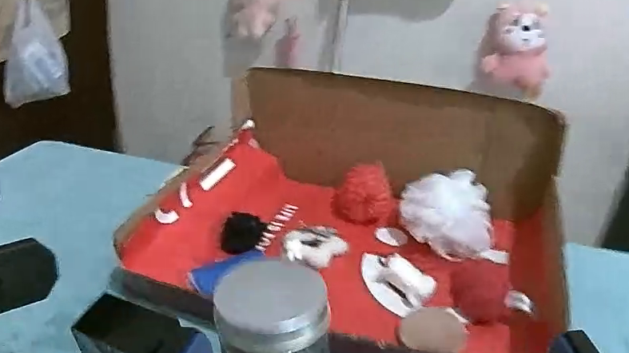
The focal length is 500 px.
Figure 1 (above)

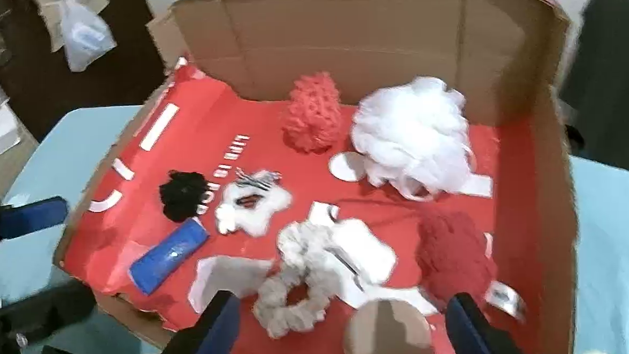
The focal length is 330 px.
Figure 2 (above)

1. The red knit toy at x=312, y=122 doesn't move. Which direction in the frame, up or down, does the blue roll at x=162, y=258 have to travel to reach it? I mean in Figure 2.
up
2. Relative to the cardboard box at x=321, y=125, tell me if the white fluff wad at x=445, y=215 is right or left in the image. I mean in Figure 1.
right
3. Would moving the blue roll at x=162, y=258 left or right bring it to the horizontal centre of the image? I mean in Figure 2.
right
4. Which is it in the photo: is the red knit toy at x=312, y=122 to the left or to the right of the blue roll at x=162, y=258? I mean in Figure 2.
right
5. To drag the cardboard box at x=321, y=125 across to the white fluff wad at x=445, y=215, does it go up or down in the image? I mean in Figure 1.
down
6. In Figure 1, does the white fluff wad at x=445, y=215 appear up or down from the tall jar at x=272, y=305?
up
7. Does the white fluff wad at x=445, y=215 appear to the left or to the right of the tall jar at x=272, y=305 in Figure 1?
right
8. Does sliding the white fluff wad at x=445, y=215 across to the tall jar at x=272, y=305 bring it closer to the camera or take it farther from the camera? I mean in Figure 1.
closer
